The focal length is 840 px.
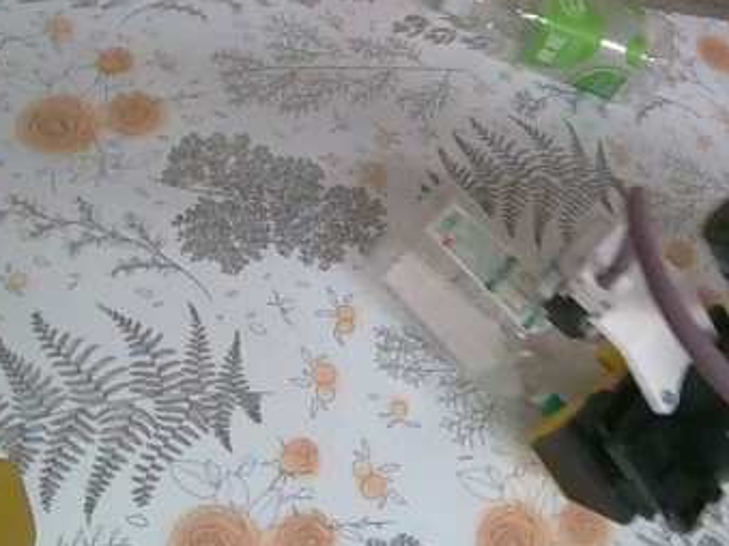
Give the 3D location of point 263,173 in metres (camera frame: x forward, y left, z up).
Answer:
(0.486, 0.058, 0.058)

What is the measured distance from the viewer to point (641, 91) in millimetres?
566

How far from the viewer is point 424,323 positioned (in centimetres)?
46.5

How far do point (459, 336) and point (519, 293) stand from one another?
0.05 m

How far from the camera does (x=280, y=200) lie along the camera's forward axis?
0.48m

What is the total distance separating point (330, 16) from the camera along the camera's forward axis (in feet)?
1.81

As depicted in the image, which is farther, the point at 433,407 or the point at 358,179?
the point at 358,179

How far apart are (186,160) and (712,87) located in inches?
16.20

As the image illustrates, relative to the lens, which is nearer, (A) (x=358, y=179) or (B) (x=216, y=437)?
(B) (x=216, y=437)

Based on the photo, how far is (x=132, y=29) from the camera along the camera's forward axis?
1.656ft

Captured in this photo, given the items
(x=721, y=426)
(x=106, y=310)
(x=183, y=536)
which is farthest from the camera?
(x=106, y=310)

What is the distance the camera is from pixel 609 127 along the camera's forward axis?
0.58 metres

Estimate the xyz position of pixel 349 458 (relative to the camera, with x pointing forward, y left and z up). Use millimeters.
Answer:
(427, 7, -91)

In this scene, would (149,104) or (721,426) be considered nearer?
(721,426)

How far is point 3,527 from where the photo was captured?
3.71 inches

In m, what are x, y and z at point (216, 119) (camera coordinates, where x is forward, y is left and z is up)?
(0.493, 0.086, 0.091)

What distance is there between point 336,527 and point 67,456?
0.416ft

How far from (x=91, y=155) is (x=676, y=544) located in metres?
0.38

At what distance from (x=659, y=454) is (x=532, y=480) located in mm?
99

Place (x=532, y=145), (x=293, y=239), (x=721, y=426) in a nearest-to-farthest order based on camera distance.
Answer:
1. (x=721, y=426)
2. (x=293, y=239)
3. (x=532, y=145)

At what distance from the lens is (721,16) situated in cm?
67.3

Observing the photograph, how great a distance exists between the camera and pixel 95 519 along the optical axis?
38.7 cm

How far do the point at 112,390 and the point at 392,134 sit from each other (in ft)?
0.74
